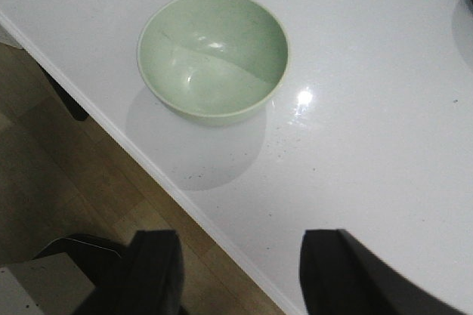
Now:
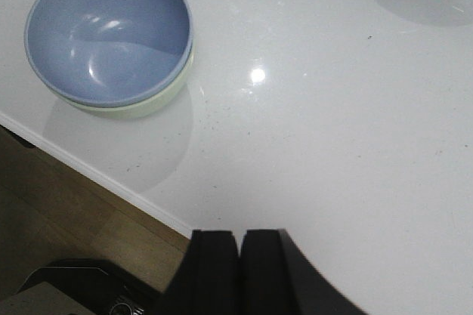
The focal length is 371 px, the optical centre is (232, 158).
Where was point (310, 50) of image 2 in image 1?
[391, 101]
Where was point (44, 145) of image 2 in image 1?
[117, 135]
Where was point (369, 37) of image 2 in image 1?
[454, 101]
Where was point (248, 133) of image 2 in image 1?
[313, 169]
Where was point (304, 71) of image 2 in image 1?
[381, 120]
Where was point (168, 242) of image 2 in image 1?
[185, 243]
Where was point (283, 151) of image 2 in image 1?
[345, 195]
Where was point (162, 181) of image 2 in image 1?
[220, 197]
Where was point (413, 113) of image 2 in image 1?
out of view
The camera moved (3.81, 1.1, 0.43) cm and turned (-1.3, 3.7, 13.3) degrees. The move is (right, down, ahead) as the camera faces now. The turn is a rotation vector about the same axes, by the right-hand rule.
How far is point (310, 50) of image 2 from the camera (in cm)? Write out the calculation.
Same point in image 1: (391, 101)
Lens distortion: small
With the camera's turn undone = (391, 101) rotated by (1.3, -3.7, -13.3) degrees = (346, 62)
Parallax in x = 346 - 310 = 36 px
Pixels from centre = 346 - 232 = 114 px
Depth = (focal length × move right - pixels from centre × move ahead) / parallax = (371 × 3.81 - 114 × 0.43) / 36 = (1413.51 - 49.02) / 36 = 1364.49 / 36 = 37.9 cm
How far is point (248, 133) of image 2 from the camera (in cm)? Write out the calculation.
Same point in image 1: (313, 169)
Lens distortion: small
With the camera's turn undone = (313, 169) rotated by (1.3, -3.7, -13.3) degrees = (288, 145)
Parallax in x = 288 - 248 = 40 px
Pixels from centre = 288 - 232 = 56 px
Depth = (focal length × move right - pixels from centre × move ahead) / parallax = (371 × 3.81 - 56 × 0.43) / 40 = (1413.51 - 24.08) / 40 = 1389.43 / 40 = 34.7 cm
